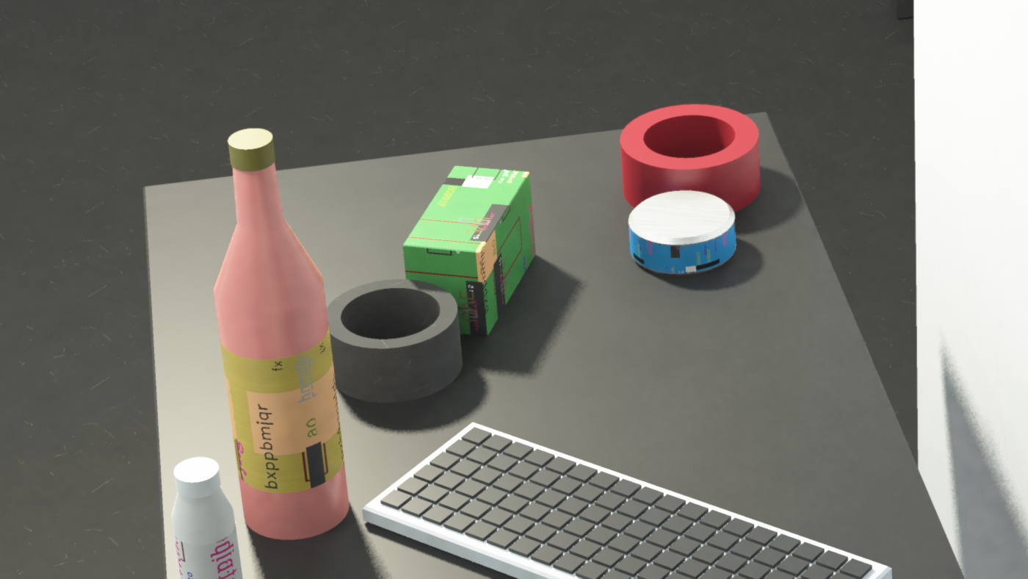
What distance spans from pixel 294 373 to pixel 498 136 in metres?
1.920

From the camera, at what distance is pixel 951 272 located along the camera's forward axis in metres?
2.791

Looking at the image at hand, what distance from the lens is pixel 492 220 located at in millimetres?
2540

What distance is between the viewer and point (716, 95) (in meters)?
4.204

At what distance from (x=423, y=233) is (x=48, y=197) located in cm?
164.6

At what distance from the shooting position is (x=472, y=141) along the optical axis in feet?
13.590

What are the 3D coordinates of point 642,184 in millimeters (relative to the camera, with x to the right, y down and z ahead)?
(105, -86, 2676)

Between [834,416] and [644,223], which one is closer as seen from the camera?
[834,416]

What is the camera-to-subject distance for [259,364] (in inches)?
88.35

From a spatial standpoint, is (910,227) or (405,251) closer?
(405,251)

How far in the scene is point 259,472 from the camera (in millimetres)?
2294

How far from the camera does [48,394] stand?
368.7 centimetres

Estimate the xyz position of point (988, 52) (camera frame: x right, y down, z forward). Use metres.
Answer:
(0.370, -0.184, 2.548)

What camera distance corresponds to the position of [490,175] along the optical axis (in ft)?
8.541

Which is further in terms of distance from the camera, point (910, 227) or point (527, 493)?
point (910, 227)

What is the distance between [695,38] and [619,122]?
0.823 feet

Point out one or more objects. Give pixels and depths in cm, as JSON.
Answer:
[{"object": "bottle", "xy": [277, 360], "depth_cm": 224.2}]

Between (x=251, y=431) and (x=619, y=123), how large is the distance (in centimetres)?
193.1
